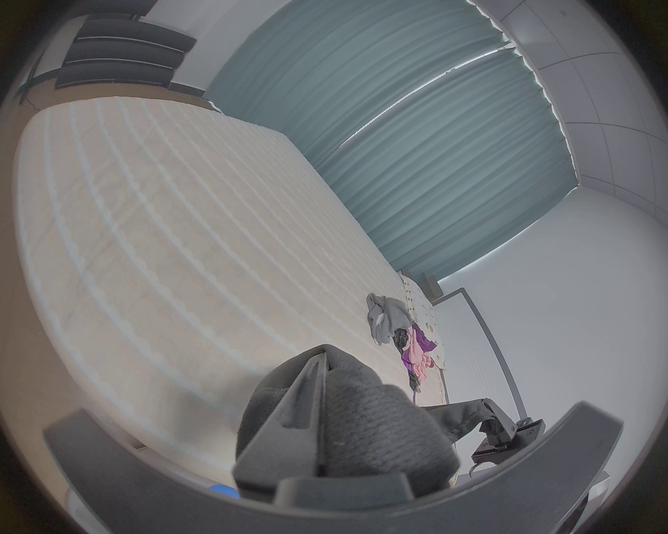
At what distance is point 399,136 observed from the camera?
4.124 feet

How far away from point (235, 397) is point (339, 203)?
122.9cm

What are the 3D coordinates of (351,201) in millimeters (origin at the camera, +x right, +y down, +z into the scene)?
(169, -611, 1628)

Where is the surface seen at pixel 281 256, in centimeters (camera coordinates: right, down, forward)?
(-13.1, -2.7, 45.2)

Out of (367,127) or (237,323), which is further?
(367,127)

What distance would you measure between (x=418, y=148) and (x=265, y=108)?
1460 mm

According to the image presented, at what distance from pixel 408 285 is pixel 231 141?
1.477 meters

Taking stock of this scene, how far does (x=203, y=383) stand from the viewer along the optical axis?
18.1 cm

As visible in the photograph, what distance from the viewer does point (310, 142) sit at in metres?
1.423

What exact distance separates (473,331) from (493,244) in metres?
1.028

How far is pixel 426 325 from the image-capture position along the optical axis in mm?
1028

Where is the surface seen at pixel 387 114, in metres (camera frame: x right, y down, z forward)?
(0.450, -1.268, 1.184)

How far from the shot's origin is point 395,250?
1.787 meters

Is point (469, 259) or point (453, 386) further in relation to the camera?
point (469, 259)

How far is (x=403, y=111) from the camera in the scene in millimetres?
1143

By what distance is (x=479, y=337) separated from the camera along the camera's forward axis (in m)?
1.031

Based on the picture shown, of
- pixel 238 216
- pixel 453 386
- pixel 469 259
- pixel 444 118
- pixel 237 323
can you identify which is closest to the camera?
pixel 237 323

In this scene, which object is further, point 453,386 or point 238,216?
point 453,386

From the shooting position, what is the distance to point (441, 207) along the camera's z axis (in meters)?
1.472

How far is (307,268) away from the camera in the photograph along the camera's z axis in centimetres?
51.1

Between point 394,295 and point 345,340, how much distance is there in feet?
2.299

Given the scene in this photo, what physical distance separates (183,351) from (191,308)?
0.066 meters

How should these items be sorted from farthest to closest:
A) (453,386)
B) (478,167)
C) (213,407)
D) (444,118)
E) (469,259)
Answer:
(469,259) > (478,167) > (444,118) > (453,386) > (213,407)
